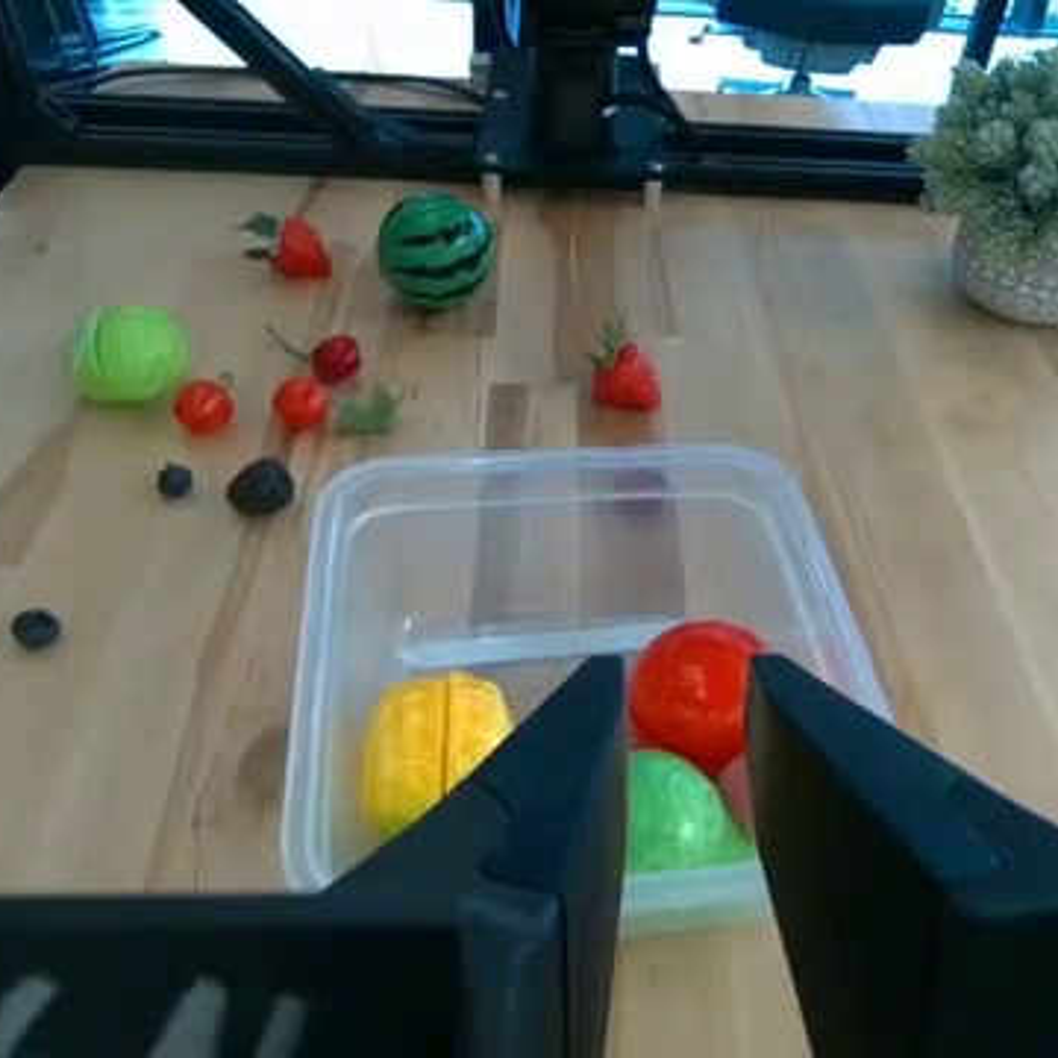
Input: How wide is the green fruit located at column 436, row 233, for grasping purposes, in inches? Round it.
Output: 2 inches
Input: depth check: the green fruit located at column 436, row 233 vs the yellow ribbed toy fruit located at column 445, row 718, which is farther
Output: the green fruit
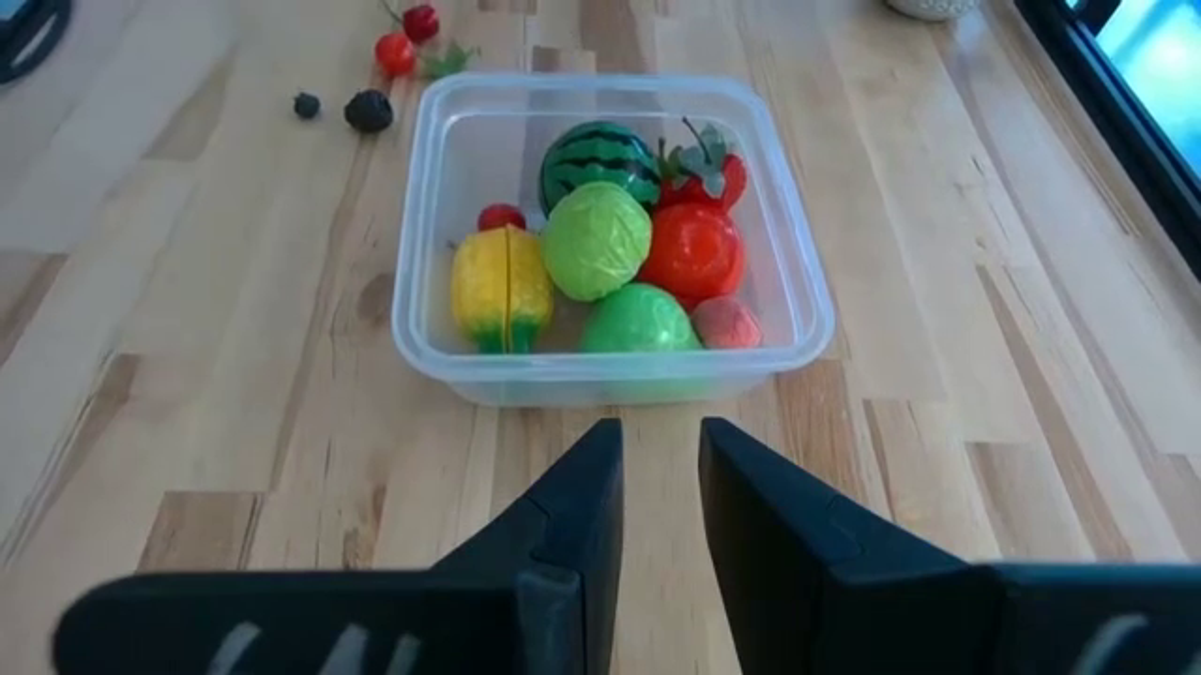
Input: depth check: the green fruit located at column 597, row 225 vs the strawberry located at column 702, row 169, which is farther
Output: the strawberry
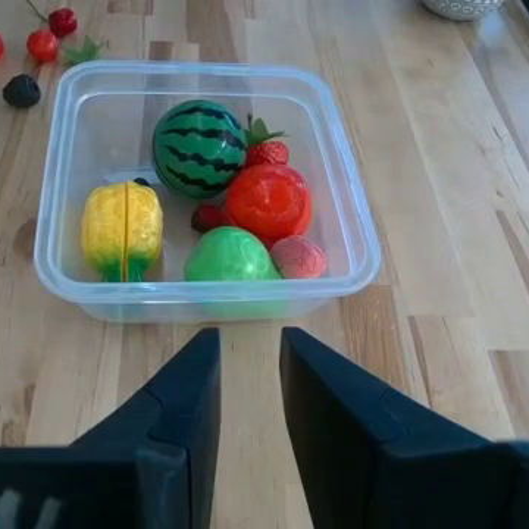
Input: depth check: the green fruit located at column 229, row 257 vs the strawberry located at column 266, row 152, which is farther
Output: the strawberry
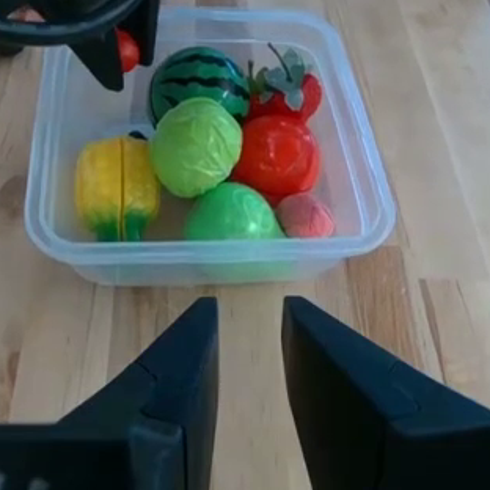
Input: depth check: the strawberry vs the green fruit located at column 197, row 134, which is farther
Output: the strawberry
